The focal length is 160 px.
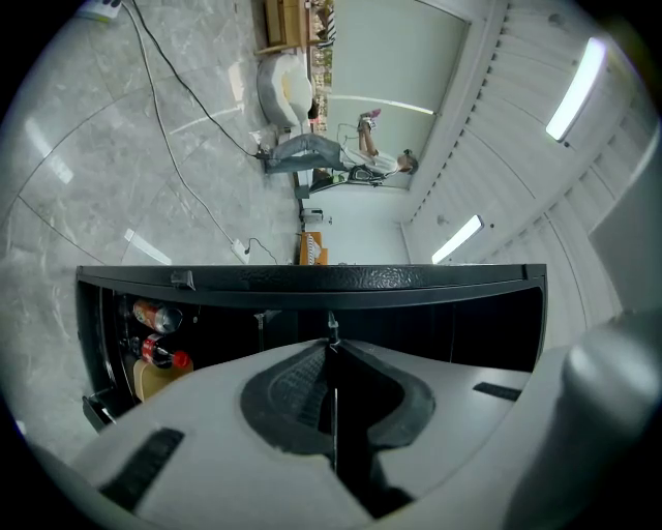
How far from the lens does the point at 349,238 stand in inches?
147.22

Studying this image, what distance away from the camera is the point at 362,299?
116 millimetres

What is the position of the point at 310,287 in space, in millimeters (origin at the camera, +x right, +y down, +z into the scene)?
(-14, 17, 113)

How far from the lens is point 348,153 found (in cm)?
130.7

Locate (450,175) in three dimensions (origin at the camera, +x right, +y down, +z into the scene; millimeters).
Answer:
(2161, -1599, 2185)

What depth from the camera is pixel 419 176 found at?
2.710 m

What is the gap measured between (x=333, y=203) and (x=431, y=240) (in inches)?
92.02

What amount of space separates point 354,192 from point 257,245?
2584mm

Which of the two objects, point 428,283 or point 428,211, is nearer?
point 428,283

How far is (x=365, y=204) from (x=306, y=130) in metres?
2.026

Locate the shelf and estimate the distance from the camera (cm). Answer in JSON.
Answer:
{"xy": [310, 277], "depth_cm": 11.2}

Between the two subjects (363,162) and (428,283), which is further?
(363,162)

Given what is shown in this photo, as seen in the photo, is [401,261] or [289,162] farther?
[401,261]

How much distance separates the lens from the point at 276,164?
144.9cm

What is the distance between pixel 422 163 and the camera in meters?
2.460

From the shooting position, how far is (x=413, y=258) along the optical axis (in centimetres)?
355.0

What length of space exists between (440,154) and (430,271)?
3446mm

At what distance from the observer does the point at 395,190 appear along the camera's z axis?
126.52 inches
